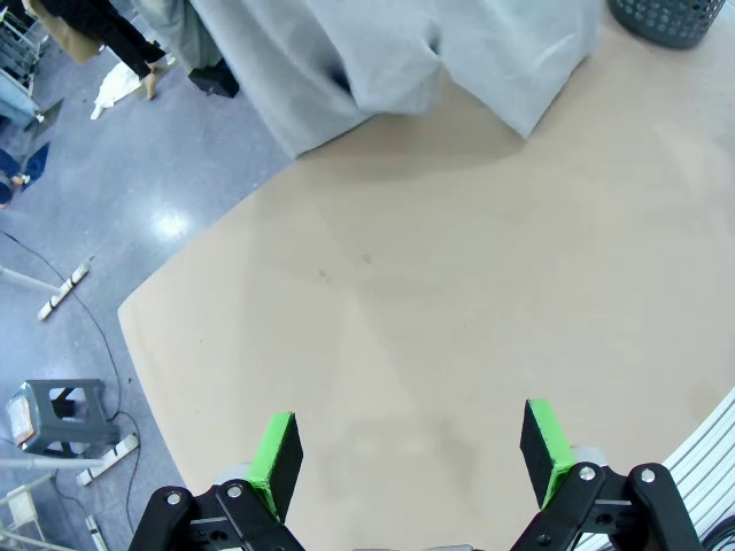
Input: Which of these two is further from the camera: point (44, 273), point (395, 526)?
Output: point (44, 273)
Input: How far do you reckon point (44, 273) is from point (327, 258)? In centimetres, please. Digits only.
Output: 228.0
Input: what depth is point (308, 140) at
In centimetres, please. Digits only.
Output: 52.1
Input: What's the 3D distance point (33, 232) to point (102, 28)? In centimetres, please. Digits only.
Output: 135.1
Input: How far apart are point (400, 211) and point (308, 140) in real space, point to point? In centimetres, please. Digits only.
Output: 15.7
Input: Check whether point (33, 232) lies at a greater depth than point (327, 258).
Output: yep
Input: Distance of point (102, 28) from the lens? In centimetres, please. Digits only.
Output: 148.5
